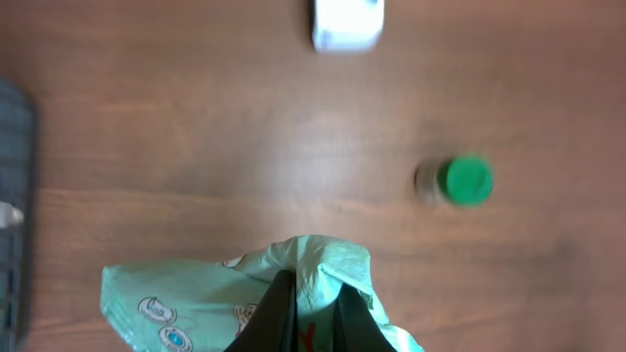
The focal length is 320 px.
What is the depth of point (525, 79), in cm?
51.9
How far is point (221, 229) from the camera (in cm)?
42.7
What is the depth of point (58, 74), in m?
0.399
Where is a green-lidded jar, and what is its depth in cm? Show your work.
Pixel: (453, 179)
Edge pixels: (416, 181), (493, 181)
Apparent size = 493 - 416 = 77 px
Physical size ≈ 10.1 cm
Distance from the camera = focal length · physical size / apparent size = 320 · 10.1 / 77 = 42.0 cm
